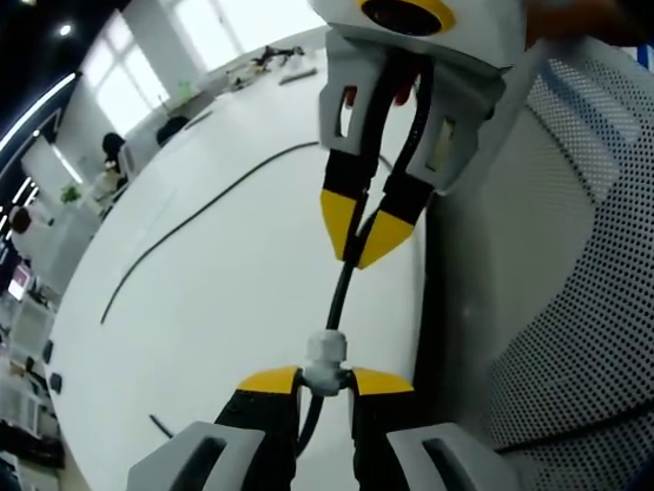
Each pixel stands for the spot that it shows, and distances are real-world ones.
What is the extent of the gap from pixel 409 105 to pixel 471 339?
1.527 ft

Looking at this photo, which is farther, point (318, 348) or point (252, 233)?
point (252, 233)

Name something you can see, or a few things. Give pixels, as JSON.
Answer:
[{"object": "white cable gland", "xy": [324, 358]}]

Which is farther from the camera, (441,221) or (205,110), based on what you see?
(205,110)

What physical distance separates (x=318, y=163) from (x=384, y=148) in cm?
11.0

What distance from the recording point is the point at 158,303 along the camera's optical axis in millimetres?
319

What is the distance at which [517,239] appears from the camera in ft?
0.691

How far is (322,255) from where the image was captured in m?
0.277

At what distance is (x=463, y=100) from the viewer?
0.261 feet

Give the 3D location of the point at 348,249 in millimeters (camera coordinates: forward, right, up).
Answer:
(141, 12, -2)

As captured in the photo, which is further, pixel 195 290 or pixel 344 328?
pixel 195 290

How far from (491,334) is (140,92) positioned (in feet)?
12.283

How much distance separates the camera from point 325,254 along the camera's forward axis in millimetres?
277

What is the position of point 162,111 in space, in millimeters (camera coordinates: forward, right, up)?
(2317, -2074, 1730)

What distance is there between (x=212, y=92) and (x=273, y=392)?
2703mm

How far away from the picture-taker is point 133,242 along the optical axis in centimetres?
47.8

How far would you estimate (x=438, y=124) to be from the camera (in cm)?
9.0

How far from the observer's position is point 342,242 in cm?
14.1
